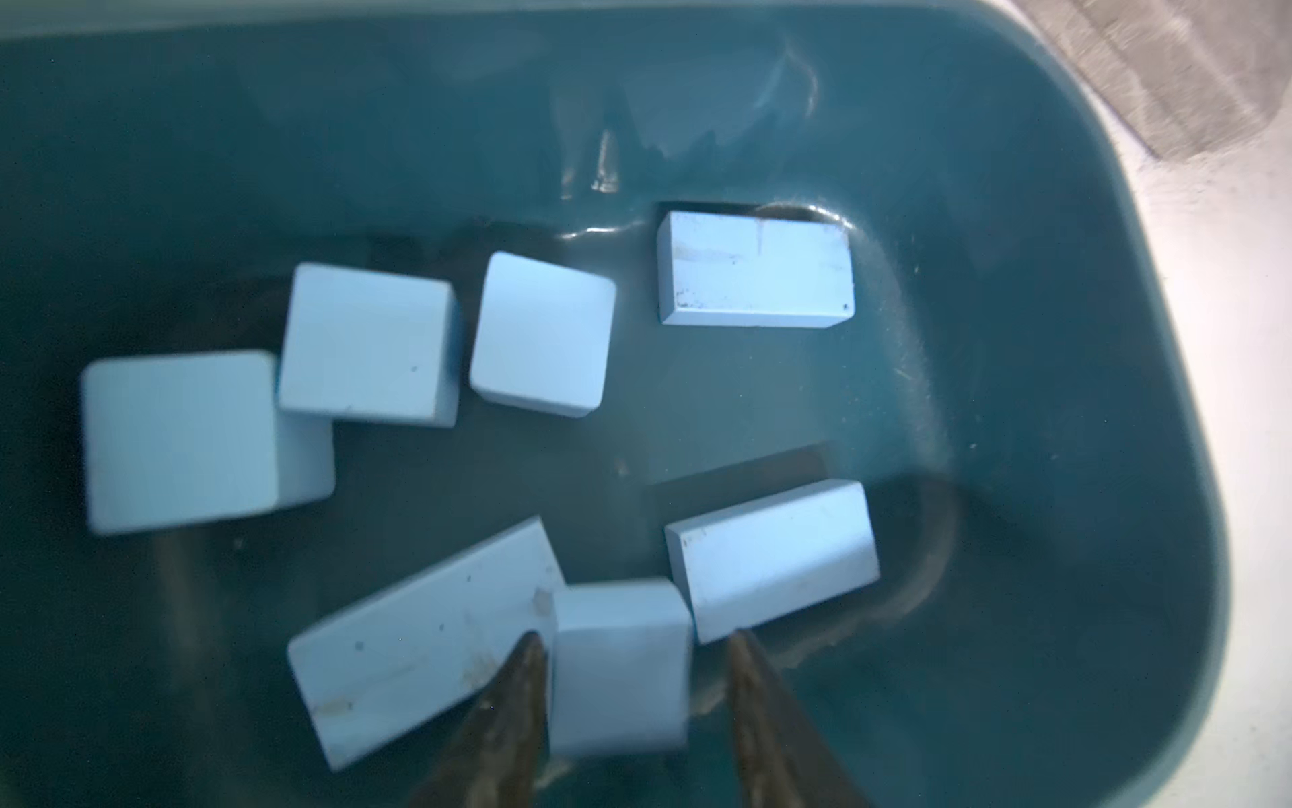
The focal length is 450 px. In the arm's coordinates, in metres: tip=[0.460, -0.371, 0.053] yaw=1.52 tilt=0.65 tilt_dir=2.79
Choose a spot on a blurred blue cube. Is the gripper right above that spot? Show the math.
Blurred blue cube: pixel (618, 665)
Spot straight below the gripper: (637, 651)
Error right in the picture ≈ -0.004 m
Error up in the picture ≈ -0.002 m
Picture right, in the arm's axes = (cos(yaw), sin(yaw)) = (cos(1.52), sin(1.52)) = (0.051, 0.999)
Picture up, in the arm's axes = (-sin(yaw), cos(yaw)) = (-0.999, 0.051)
Move = error right * picture right + error up * picture up = -0.004 * (0.051, 0.999) + (-0.002) * (-0.999, 0.051) = (0.002, -0.004) m
New position = tip + move = (0.460, -0.371) + (0.002, -0.004) = (0.462, -0.375) m
Distance to move = sqrt(0.002^2 + (-0.004)^2) = 0.004 m
Lined up (within 0.02 m)? 0.004 < 0.02, so yes
